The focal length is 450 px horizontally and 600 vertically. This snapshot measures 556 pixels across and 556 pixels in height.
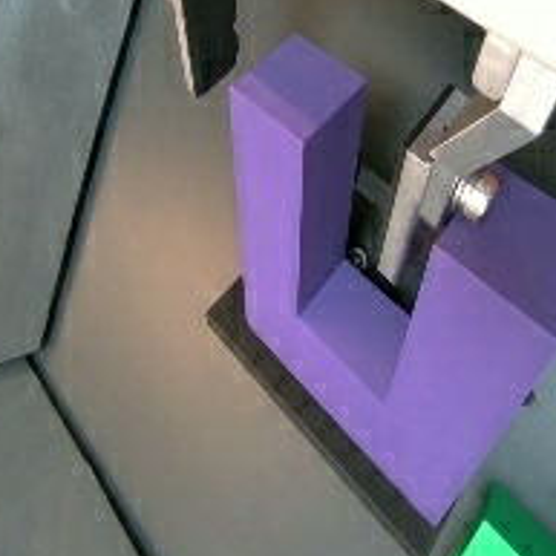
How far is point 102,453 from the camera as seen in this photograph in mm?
320

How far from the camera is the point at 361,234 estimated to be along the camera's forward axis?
0.206 m

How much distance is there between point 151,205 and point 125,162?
33 millimetres

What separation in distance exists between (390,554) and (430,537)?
0.161 ft

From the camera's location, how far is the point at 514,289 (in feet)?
0.329

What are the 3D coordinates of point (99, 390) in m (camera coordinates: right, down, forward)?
(-0.126, 0.059, 0.319)

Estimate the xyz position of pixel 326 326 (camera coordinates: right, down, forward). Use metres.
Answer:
(0.018, 0.014, 0.171)

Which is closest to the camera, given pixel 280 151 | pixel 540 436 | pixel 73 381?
pixel 280 151

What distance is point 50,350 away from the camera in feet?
1.145

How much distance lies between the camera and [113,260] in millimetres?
306

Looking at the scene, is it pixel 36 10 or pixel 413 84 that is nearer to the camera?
pixel 413 84

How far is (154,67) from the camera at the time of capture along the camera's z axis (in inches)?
10.96

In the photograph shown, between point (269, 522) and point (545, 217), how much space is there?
0.624 feet

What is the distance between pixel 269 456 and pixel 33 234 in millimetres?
206

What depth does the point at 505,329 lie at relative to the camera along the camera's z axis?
0.103 meters

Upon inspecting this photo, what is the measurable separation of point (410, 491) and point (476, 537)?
25 millimetres

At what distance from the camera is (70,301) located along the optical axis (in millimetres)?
332

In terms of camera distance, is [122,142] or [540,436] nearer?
[540,436]

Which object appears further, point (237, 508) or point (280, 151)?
point (237, 508)

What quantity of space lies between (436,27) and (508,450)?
0.137 meters

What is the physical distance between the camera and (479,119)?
0.312 ft

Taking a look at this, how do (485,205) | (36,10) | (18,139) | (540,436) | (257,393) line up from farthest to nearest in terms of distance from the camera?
(18,139) > (36,10) > (257,393) > (540,436) > (485,205)

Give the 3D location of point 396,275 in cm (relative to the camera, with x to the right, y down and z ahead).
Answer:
(3.6, -0.1, 13.7)
